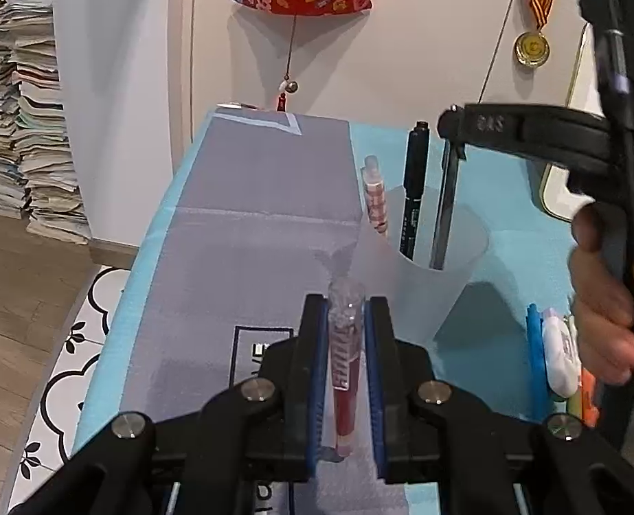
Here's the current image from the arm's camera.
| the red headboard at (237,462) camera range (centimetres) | no red headboard visible |
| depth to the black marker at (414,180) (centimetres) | 25 |
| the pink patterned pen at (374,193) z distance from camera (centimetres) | 20 |
